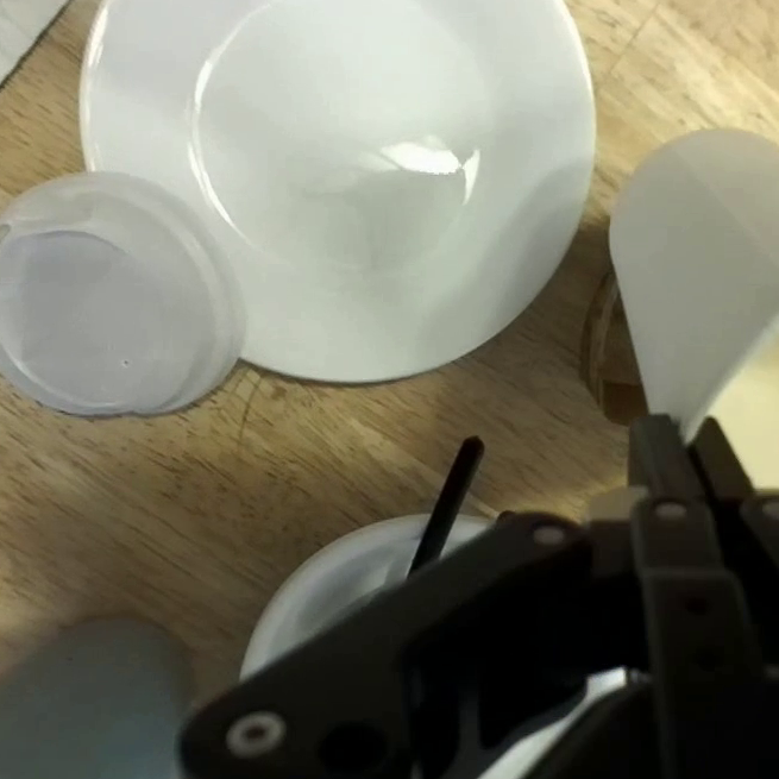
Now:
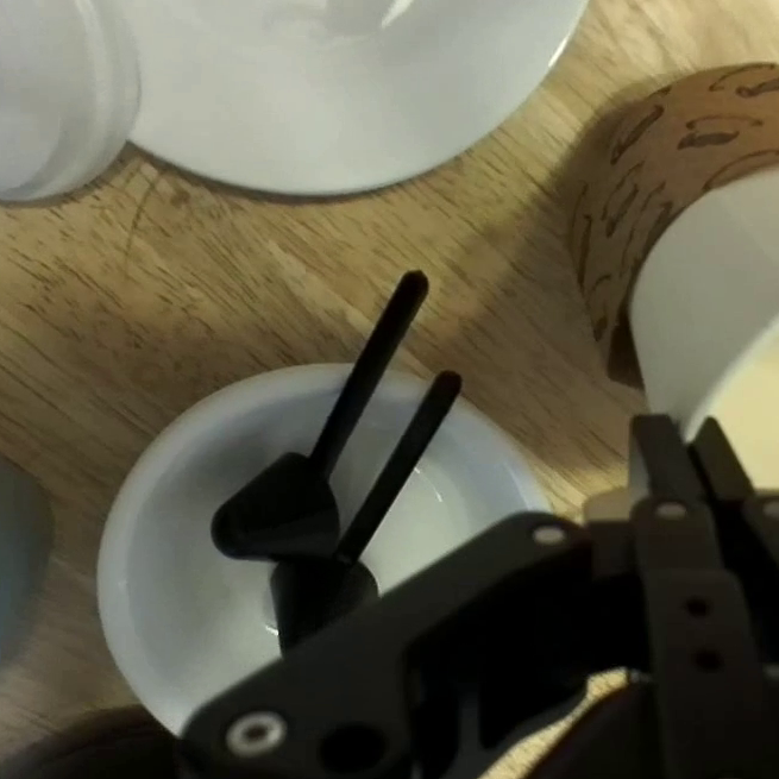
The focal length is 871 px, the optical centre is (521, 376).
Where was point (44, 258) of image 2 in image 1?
[175, 454]
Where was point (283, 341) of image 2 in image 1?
[368, 498]
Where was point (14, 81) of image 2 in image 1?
[155, 329]
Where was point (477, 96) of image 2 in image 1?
[506, 286]
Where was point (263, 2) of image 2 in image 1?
[333, 238]
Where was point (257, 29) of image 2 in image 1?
[330, 258]
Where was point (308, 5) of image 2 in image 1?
[367, 235]
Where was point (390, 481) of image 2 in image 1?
hidden
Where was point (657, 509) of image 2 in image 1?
on the gripper
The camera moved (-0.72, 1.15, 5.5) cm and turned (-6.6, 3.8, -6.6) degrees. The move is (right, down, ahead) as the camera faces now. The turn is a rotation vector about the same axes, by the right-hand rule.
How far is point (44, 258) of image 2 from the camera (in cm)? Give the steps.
Match in image 1: (175, 454)
Lens distortion: small
Corrected for the turn = (175, 454) rotated by (6.6, -3.8, 6.6) degrees = (106, 310)
Disparity in x = 106 - 44 = 62 px
Pixels from centre = 106 - 521 = -415 px
Depth = (focal length · move right - pixels from centre · move ahead) / disparity = (871 · (-0.72) - (-415) · 5.5) / 62 = (-627.12 - (-2282.5)) / 62 = 1655.38 / 62 = 26.7 cm
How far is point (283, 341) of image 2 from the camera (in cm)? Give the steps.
Match in image 1: (368, 498)
Lens distortion: small
Corrected for the turn = (368, 498) rotated by (6.6, -3.8, 6.6) degrees = (302, 376)
Disparity in y = 376 - 341 = 35 px
Pixels from centre = 376 - 376 = 0 px
Depth = (focal length · move down - pixels from centre · move ahead) / disparity = (871 · 1.15 - 0 · 5.5) / 35 = (1001.65 - 0) / 35 = 1001.65 / 35 = 28.6 cm
